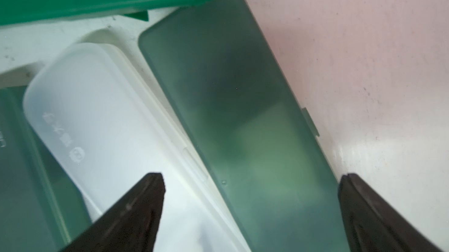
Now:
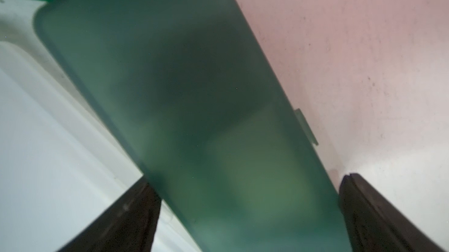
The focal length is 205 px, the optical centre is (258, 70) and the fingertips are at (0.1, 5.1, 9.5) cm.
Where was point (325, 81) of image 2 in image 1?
[328, 88]
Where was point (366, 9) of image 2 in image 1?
[362, 35]
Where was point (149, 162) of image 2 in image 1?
[196, 135]
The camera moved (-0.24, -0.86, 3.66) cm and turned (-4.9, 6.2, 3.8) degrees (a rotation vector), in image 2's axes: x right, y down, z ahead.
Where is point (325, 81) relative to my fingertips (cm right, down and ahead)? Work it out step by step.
Match in image 1: (328, 88)
Lens distortion: small
Without the rotation = (328, 88) rotated by (4.9, -6.2, -3.8) degrees = (304, 66)
Shift in x = 304 - 325 = -21 px
Pixels from centre = 304 - 258 = 46 px
Depth = (focal length * move right - pixels from centre * move ahead) / shift = (205 * (-0.24) - 46 * 3.66) / (-21) = (-49.2 - 168.36) / (-21) = -217.56 / (-21) = 10.4 cm
Right of the camera = (x - centre x) * depth / focal length = (325 - 258) * 10.4 / 205 = 3.4 cm
Down from the camera = (y - centre y) * depth / focal length = (81 - 70) * 10.4 / 205 = 0.6 cm
From the fingertips = (right, down, depth) - fingertips = (3.4, 0.6, 10.4) - (0.1, 5.1, 9.5) = (3.3, -4.5, 0.9) cm
Between the fingers? no
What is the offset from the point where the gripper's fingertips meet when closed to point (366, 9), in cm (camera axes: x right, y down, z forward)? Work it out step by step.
Match in image 1: (362, 35)
Lens distortion: small
Without the rotation = (362, 35) rotated by (4.9, -6.2, -3.8) degrees = (334, 13)
Shift in x = 334 - 366 = -32 px
Pixels from centre = 334 - 258 = 76 px
Depth = (focal length * move right - pixels from centre * move ahead) / shift = (205 * (-0.24) - 76 * 3.66) / (-32) = (-49.2 - 278.16) / (-32) = -327.36 / (-32) = 10.2 cm
Right of the camera ≈ 5.4 cm
Down from the camera ≈ -2.8 cm
From the fingertips = (right, down, depth) - fingertips = (5.4, -2.8, 10.2) - (0.1, 5.1, 9.5) = (5.3, -7.9, 0.7) cm
Between the fingers? no
